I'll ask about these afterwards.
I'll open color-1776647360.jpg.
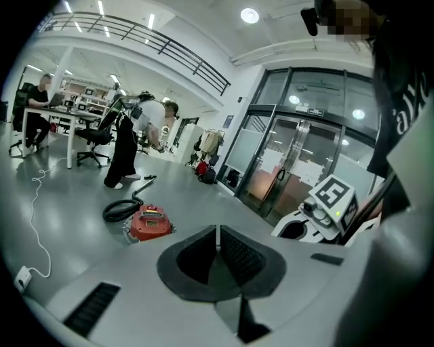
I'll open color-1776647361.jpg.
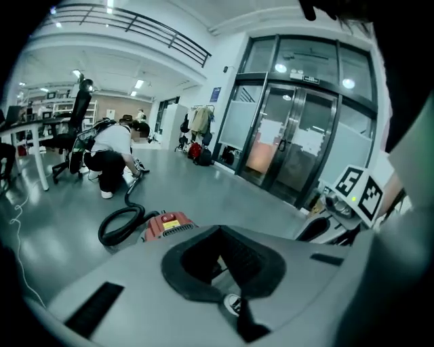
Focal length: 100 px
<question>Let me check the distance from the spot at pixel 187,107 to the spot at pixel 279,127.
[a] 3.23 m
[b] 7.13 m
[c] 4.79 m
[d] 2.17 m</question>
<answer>a</answer>
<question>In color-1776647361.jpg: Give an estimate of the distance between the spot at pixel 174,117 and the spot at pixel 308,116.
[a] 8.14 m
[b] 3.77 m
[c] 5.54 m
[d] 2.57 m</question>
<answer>b</answer>
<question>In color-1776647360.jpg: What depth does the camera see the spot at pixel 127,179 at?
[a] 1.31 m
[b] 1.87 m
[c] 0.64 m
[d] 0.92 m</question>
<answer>a</answer>
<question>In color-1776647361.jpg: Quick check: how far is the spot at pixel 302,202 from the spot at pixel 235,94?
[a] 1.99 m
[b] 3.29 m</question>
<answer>b</answer>
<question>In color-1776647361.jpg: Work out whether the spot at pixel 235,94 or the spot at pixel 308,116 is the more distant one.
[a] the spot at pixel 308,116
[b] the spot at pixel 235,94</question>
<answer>b</answer>
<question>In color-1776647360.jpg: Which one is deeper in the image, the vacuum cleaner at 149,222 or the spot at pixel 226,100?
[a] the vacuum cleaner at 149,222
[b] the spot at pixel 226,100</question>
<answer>b</answer>
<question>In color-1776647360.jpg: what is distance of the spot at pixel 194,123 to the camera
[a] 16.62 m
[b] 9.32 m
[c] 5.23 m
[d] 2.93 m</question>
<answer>c</answer>
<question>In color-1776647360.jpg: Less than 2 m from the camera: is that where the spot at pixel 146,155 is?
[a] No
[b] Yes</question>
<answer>a</answer>
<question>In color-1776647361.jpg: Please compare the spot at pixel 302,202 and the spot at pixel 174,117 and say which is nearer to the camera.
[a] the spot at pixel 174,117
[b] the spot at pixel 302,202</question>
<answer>b</answer>
